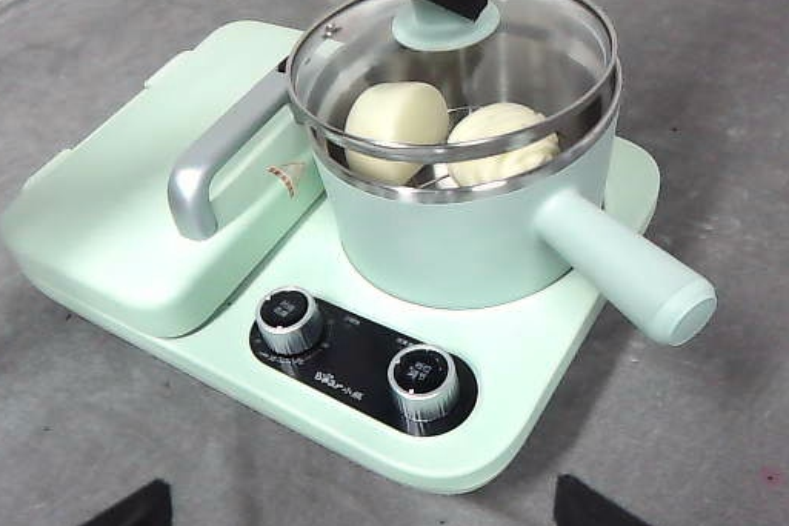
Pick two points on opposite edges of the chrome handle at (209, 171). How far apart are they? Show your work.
Actual span ≈ 9.9 cm
Opposite edges: (179, 228), (257, 83)
Span in the image = √((257 - 179)² + (228 - 83)²) = 165 px
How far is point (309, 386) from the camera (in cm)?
36.0
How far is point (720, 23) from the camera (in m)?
0.57
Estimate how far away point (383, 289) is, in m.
0.39
